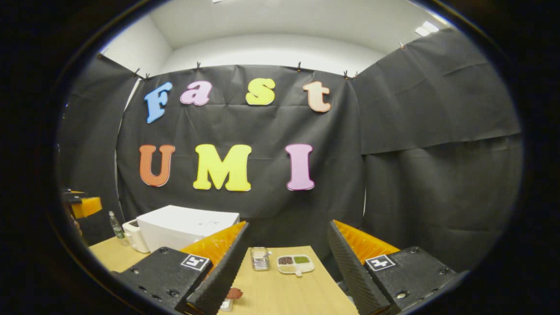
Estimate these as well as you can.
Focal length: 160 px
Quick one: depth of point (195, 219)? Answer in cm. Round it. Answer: 58 cm
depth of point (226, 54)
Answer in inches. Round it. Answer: 44 in
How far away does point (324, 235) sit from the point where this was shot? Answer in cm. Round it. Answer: 87 cm
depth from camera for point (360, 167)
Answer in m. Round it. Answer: 0.94 m
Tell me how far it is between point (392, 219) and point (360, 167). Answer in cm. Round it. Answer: 45 cm
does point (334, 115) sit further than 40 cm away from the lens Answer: yes
